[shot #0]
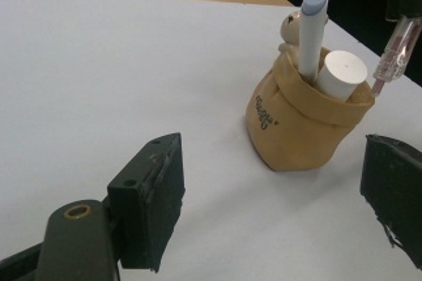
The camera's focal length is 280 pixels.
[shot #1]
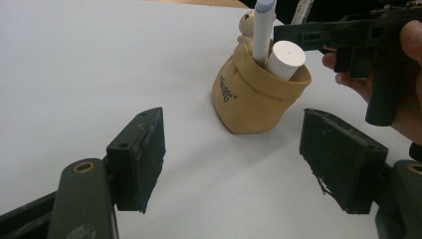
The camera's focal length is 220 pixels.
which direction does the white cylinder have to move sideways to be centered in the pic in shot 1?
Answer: left
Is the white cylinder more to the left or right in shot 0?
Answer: right
